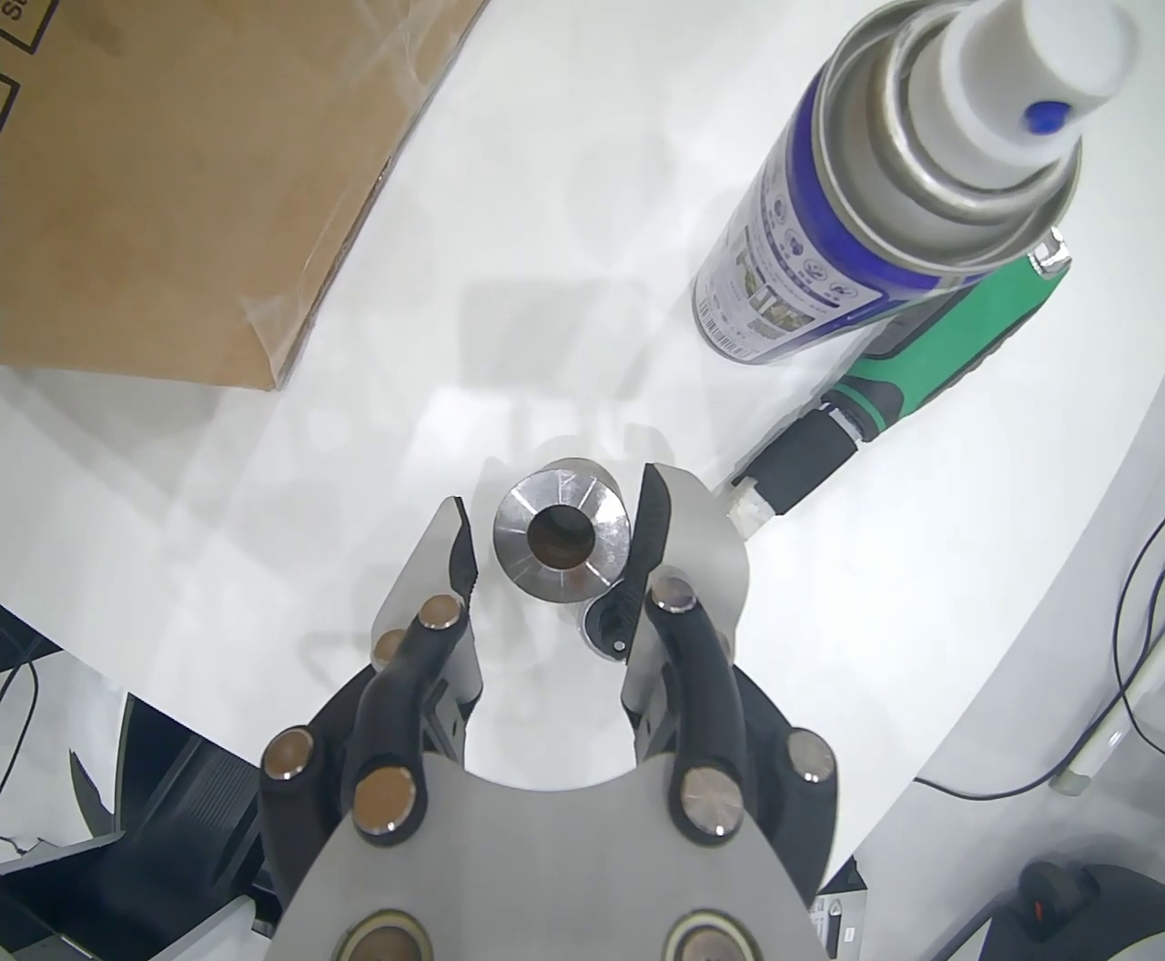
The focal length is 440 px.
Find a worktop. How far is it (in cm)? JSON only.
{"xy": [362, 457], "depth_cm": 17.4}
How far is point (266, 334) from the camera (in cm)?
14.8
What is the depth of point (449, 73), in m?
0.147
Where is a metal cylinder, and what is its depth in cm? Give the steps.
Position in the image: (560, 539)
Edges: (532, 473), (595, 597)
Apparent size = sqrt((595 - 532)^2 + (597 - 473)^2) = 139 px
True size ≈ 3.7 cm
Distance from the camera = focal length * true size / apparent size = 440 * 3.7 / 139 = 11.7 cm
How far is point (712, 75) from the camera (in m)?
0.141
